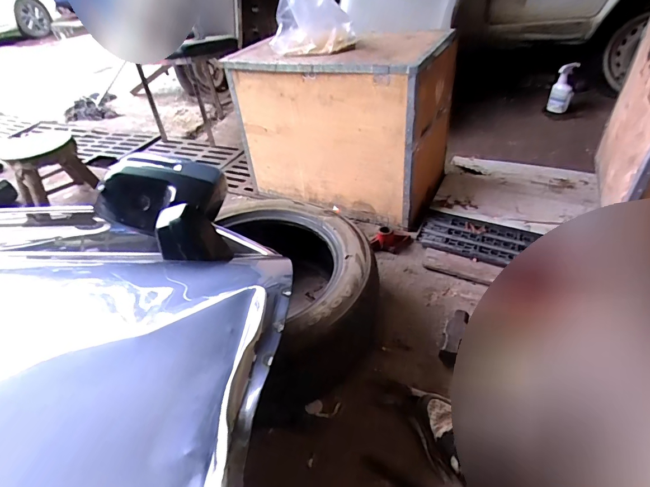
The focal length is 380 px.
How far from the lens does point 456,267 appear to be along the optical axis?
1126mm

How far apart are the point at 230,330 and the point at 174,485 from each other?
17.5cm

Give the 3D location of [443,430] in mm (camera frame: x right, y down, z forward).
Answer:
(225, 355, 721)

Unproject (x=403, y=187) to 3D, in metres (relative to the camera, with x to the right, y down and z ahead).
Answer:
(0.250, -0.177, 1.208)

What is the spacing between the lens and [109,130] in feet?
7.810

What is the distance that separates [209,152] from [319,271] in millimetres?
1154

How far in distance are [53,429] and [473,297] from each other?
0.954 metres

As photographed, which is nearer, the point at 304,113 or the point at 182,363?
the point at 182,363

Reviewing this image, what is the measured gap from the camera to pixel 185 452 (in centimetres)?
37.1

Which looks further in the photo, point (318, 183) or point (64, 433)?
point (318, 183)

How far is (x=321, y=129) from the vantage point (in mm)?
1214

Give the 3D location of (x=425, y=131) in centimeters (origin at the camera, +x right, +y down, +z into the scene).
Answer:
(30.7, -34.3, 116.5)

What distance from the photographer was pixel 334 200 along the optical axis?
1407mm

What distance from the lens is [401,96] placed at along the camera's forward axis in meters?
0.968

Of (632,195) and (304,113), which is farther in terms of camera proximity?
(304,113)

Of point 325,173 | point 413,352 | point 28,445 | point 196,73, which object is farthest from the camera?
point 196,73

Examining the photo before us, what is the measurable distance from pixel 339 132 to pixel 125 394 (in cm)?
98.0

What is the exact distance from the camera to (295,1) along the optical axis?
1.028 meters

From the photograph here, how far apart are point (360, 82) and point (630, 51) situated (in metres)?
1.503

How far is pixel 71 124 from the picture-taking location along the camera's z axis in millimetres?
2408

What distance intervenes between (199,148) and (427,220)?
1.308 meters

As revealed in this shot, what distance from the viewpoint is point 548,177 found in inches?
52.87

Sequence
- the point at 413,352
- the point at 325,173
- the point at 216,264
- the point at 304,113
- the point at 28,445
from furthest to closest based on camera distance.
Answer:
the point at 325,173 > the point at 304,113 > the point at 413,352 > the point at 216,264 > the point at 28,445
